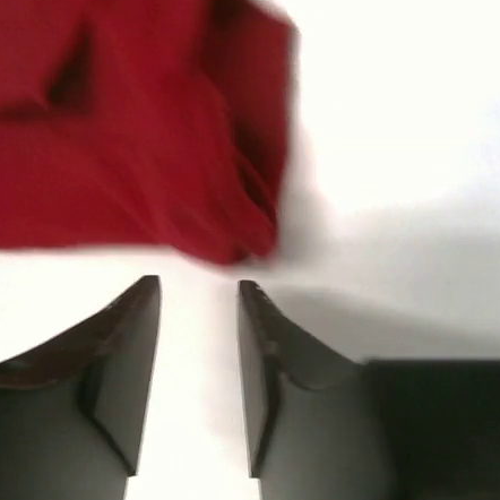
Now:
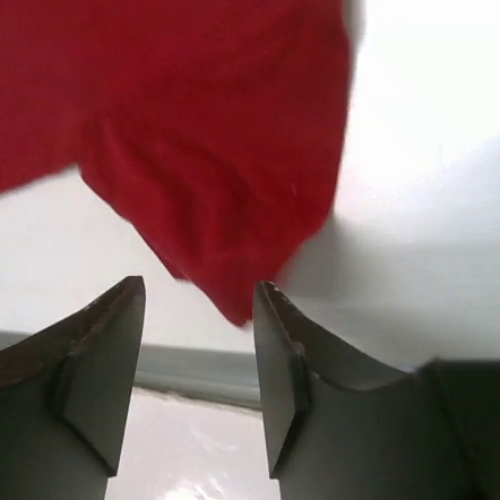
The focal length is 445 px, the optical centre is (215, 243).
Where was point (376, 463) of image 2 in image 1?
on the gripper
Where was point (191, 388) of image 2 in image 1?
out of view
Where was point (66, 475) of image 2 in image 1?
on the gripper
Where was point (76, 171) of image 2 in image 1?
hidden
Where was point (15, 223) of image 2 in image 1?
out of view
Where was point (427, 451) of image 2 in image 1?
on the gripper
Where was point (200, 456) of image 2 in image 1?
out of view
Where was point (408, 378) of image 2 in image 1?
on the gripper
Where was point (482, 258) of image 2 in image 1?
out of view
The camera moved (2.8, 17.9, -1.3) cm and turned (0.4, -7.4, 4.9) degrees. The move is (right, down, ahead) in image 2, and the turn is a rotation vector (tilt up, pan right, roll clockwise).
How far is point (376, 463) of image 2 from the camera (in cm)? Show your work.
Match in image 1: it moves with the camera, so can't triangulate
Estimated depth: about 5.0 cm
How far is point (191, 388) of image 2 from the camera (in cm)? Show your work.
Match in image 1: out of view, so can't triangulate
Estimated depth: about 28.9 cm
